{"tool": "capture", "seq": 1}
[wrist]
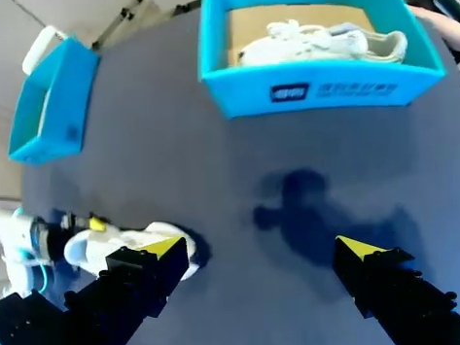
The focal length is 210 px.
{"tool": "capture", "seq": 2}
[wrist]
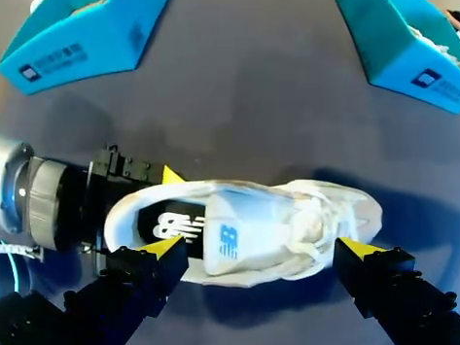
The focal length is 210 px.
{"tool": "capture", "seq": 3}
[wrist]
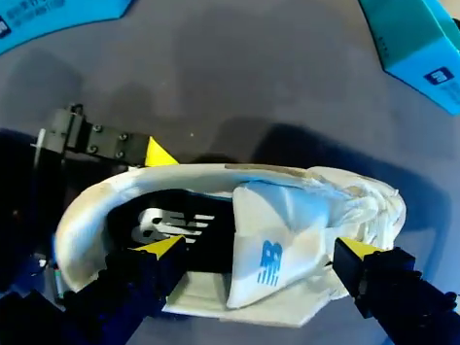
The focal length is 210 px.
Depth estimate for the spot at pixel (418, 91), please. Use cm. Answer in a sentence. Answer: The camera is 25.9 centimetres from the spot at pixel (418, 91).
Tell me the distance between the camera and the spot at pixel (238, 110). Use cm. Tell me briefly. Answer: Roughly 19.6 centimetres.
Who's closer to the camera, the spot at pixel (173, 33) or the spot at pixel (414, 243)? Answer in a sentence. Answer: I'd say the spot at pixel (173, 33).
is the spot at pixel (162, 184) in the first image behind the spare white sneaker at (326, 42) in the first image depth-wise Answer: Yes
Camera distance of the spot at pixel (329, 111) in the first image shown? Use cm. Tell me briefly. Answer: Close to 32.1 centimetres.
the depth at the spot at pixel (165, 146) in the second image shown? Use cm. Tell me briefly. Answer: 26.1 centimetres or so.
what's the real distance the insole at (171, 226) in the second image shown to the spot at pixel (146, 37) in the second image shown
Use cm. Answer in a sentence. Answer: My estimate is 31.9 centimetres.
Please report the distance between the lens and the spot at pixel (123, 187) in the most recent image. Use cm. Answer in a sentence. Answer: The spot at pixel (123, 187) in the most recent image sits about 9.3 centimetres away.
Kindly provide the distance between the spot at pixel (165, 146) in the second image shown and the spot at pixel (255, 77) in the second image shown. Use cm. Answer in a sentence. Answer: It's about 16.3 centimetres.
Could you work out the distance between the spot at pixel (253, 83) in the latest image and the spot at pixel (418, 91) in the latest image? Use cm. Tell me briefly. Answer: Looks like 36.7 centimetres.
